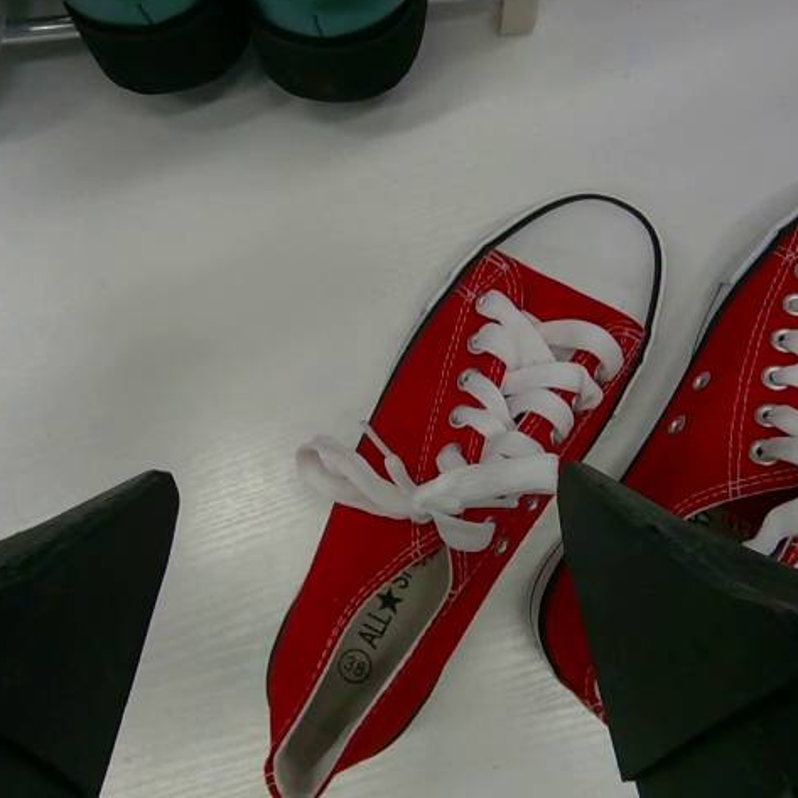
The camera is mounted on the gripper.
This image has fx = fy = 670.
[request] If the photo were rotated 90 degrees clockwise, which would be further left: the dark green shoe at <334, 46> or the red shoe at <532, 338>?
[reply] the red shoe
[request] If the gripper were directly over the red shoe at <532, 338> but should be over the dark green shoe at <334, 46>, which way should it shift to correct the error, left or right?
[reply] left
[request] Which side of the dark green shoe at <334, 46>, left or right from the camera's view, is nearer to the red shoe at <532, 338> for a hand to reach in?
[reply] right
